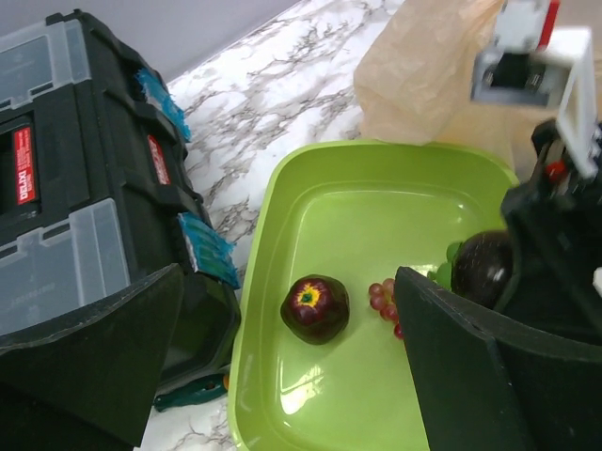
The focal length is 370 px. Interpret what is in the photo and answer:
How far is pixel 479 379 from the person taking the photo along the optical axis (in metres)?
0.078

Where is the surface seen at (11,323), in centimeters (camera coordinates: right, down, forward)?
(-20.9, 6.7, 26.1)

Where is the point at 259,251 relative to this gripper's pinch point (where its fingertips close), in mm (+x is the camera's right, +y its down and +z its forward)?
(-41, 4, 249)

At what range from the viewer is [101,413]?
0.088 metres

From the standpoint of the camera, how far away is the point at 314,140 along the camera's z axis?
54.4 cm

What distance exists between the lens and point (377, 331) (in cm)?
41.8

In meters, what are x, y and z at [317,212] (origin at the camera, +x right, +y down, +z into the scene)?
(0.019, -0.023, 0.489)

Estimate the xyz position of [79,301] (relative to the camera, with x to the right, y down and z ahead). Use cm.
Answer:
(-16.0, 5.1, 26.0)

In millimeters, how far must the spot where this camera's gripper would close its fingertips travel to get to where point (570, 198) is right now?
122

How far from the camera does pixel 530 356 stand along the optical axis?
0.201 feet

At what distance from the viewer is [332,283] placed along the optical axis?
379 millimetres

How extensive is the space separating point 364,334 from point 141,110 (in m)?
0.348

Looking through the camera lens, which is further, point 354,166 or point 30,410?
point 354,166

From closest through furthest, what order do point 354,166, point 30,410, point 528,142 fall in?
point 30,410 < point 528,142 < point 354,166

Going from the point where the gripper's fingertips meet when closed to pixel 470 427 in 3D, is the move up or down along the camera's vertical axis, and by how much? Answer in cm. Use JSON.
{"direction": "down", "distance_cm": 2.6}

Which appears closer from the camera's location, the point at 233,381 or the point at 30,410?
the point at 30,410

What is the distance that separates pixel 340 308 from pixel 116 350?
0.297 meters

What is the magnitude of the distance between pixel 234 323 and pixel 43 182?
207mm

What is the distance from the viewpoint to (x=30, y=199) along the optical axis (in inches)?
12.18

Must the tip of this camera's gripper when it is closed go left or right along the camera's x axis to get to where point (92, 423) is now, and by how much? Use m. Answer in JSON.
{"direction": "left", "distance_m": 0.042}

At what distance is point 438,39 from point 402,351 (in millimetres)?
308

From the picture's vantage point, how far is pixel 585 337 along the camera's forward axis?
0.601 ft

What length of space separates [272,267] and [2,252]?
24.9 centimetres

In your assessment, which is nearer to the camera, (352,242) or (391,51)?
(391,51)

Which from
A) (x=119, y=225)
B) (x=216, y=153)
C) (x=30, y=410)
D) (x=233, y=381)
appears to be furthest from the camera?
(x=216, y=153)

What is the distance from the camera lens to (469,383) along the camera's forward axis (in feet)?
0.272

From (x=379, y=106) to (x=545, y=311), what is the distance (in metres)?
0.287
